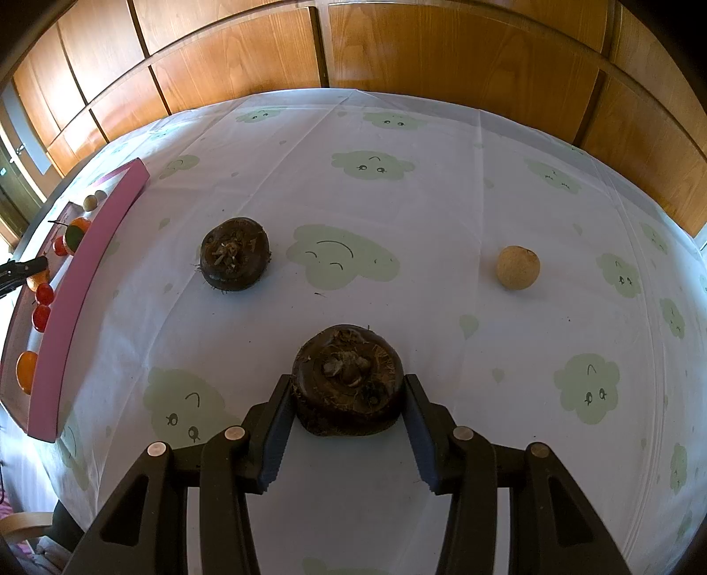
Q1. Check whether the spot at x=441, y=224 lies at a greater depth than the tan round fruit at x=518, y=266. (yes/no)
A1. Yes.

Q2. Let me know the depth of the spot at x=171, y=286.
A2. 15 centimeters.

Q3. In terms of distance from the camera, does the spot at x=416, y=404 exceed the spot at x=270, y=124? (yes/no)
A3. No.

Q4. Checking: how far is the spot at x=392, y=166 from my camera right now?
A4. 19 centimeters.

Q5. How far is the spot at x=319, y=331 from where the picture was taken?
A5. 14 centimeters.

Q6. How far would I have to move to get from the tan round fruit at x=518, y=266 to the spot at x=416, y=404 in a straight line?
A6. 10 centimeters.

Q7. How far off is the spot at x=556, y=355 from whoever took this picture?
A7. 12 centimeters.

Q8. How far is the spot at x=441, y=224 from the spot at x=171, y=286?
A8. 18 centimeters.

